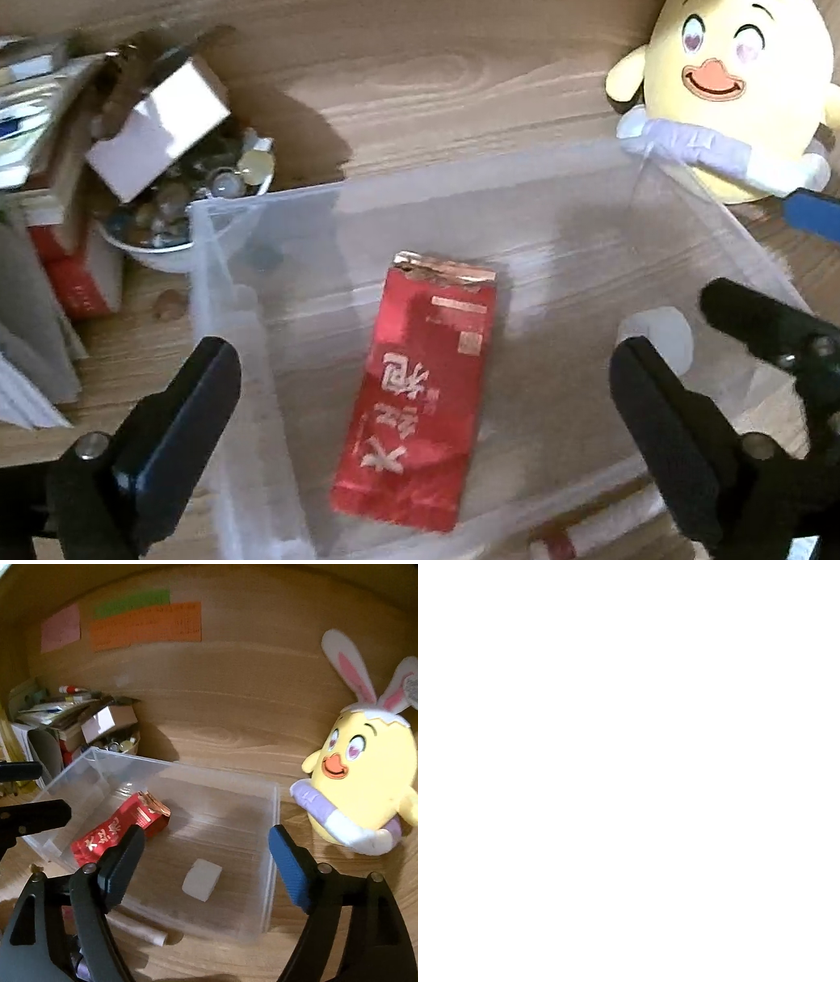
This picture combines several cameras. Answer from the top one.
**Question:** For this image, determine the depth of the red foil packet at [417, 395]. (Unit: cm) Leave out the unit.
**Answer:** 21.4

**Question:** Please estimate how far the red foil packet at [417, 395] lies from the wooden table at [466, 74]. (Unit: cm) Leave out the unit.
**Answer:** 22.6

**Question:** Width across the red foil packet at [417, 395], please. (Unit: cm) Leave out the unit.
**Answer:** 5.5

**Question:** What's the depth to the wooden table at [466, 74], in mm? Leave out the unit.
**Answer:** 346

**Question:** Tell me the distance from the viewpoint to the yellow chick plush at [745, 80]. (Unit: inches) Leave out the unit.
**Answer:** 10.6

